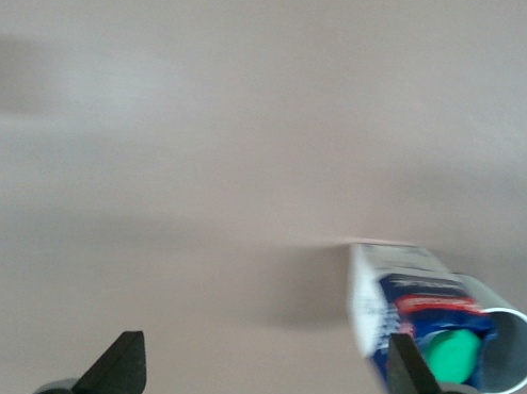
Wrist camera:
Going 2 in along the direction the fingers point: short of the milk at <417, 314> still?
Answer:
Yes.
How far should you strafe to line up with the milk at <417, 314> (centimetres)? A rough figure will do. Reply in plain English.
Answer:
Compared with the fingertips, the milk at <417, 314> sits off to the side by 9 cm to the right.
